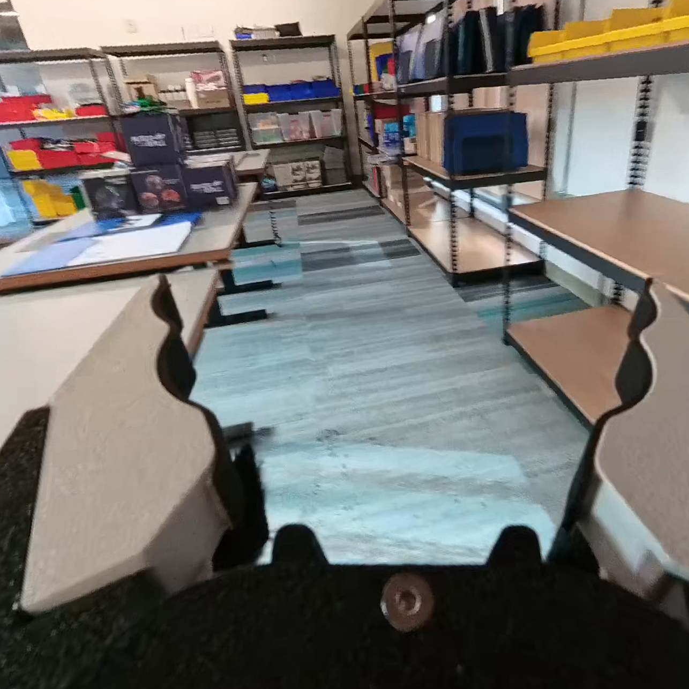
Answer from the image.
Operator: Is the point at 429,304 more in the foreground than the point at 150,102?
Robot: Yes.
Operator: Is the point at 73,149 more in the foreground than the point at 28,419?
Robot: No.
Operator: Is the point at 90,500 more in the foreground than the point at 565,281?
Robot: Yes.
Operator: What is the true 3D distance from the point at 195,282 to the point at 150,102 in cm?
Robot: 504 cm.
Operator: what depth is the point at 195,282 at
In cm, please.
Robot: 121 cm.
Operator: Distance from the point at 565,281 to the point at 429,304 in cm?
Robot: 84 cm.
